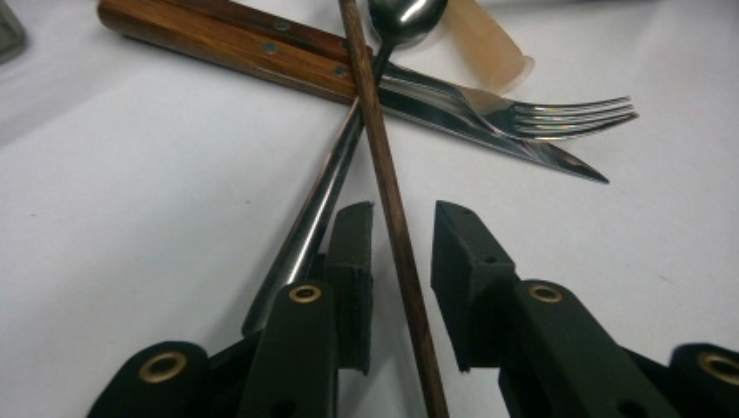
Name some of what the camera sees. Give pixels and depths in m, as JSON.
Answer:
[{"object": "brown wooden chopstick", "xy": [384, 175], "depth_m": 0.107}, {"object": "metal spoon", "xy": [349, 148], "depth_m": 0.131}]

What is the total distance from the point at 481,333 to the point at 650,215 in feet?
0.406

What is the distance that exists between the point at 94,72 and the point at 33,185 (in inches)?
1.91

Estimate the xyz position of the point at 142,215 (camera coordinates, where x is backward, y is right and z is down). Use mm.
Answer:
(-117, -71, 2)

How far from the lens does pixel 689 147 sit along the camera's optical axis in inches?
6.98

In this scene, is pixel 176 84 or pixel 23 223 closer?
pixel 23 223

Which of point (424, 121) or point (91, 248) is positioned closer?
point (91, 248)

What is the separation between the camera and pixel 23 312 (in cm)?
9.9

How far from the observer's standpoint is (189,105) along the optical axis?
5.43 inches

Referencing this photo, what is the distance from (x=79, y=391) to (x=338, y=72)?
12.5 centimetres

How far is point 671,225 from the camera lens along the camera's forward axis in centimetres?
15.4

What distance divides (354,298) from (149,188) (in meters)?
0.086

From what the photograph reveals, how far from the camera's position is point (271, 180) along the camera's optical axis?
0.427 feet

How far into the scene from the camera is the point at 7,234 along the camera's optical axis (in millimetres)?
107

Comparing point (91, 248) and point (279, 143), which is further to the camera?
point (279, 143)

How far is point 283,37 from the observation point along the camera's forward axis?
0.480 ft

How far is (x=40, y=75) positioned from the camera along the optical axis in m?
0.133

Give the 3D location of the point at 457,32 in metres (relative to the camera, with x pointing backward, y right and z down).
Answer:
(-0.171, 0.040, -0.081)
